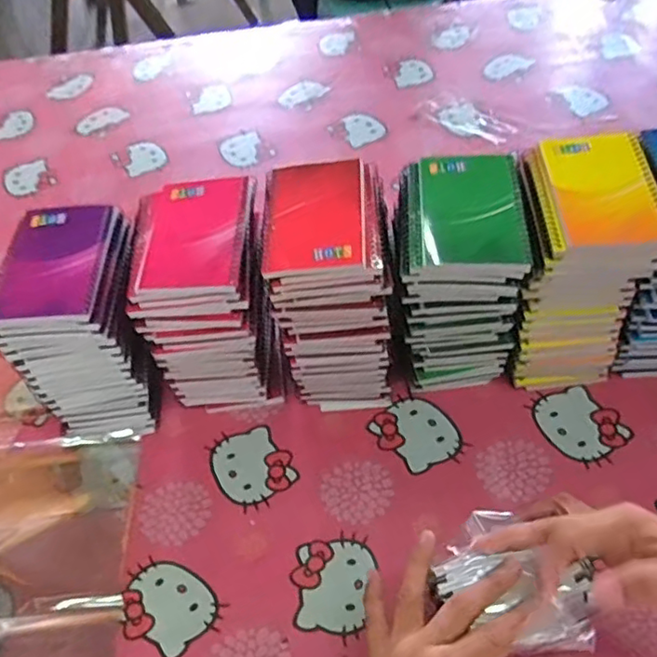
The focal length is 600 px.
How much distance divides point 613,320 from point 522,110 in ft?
1.56

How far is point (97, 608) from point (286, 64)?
889 millimetres

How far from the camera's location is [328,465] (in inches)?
22.05

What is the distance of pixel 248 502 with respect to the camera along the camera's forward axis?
0.54m

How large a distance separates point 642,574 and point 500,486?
9.46 inches

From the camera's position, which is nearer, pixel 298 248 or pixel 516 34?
pixel 298 248

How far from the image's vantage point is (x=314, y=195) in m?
0.53

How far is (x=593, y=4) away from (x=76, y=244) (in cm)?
100.2

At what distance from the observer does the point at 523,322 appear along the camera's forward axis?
0.54 meters

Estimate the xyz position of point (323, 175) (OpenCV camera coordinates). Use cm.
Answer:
(-0.4, -12.9, 54.7)

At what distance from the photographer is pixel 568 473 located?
53.0cm

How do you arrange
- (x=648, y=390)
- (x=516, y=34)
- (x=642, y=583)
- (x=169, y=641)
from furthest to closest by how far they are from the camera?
(x=516, y=34) > (x=648, y=390) > (x=169, y=641) > (x=642, y=583)

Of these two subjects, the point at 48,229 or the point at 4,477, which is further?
the point at 4,477

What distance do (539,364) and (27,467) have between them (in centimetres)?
51.7

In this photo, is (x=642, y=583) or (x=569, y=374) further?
(x=569, y=374)

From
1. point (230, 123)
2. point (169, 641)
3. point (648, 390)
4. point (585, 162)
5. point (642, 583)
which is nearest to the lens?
point (642, 583)

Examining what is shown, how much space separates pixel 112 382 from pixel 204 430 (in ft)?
0.35

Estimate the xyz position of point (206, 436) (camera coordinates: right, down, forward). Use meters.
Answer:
(-0.123, 0.113, 0.593)

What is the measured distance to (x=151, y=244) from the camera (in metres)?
0.51

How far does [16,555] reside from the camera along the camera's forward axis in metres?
0.53

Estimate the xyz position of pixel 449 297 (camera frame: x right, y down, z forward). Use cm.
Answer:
(10.2, -2.2, 50.5)

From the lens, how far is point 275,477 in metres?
0.56

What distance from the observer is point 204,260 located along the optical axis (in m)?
0.50
